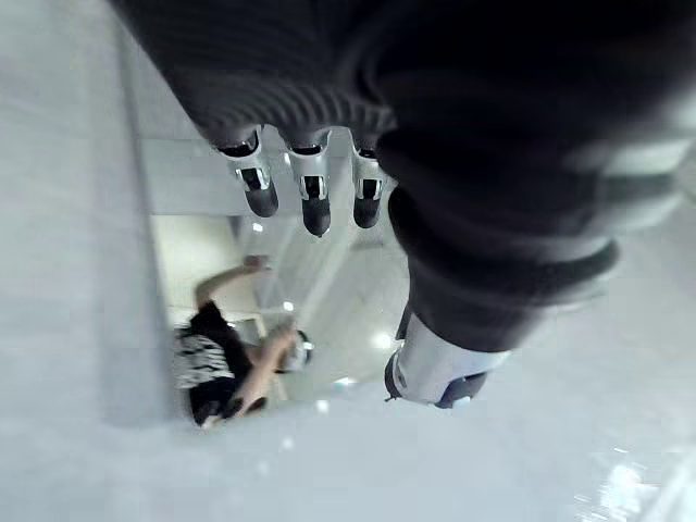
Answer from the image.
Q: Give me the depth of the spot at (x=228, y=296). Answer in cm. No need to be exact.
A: 20 cm
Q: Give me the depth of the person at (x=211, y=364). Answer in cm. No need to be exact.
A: 17 cm
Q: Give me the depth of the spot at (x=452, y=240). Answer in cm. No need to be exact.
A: 7 cm
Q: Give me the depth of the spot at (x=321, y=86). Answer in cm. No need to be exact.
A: 7 cm
